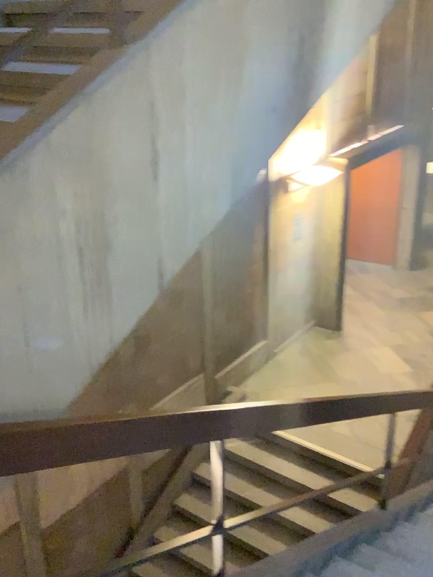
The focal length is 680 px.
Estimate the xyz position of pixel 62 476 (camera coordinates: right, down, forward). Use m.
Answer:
(-0.47, 0.58, 2.09)

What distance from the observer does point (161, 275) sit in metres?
2.31

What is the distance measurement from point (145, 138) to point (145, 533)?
131 centimetres

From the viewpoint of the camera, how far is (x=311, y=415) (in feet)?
9.73

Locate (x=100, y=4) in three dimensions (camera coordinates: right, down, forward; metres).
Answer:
(-0.60, -1.49, 3.45)

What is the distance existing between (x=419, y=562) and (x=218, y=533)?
1.83 meters

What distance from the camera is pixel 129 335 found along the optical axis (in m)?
2.26

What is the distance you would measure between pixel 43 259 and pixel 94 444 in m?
0.53

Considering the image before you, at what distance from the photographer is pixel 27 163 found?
1.70 meters

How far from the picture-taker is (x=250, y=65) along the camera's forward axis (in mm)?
2487

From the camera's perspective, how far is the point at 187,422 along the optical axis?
7.63 feet

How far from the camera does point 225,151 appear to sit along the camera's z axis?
2416 millimetres

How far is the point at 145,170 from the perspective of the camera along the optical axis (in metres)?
2.09

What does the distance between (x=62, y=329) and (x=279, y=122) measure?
131 centimetres

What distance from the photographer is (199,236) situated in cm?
244

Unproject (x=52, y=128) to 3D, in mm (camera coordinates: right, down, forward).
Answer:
(-425, -415, 1725)

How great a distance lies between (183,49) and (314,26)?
91cm

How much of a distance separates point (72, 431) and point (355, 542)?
251cm
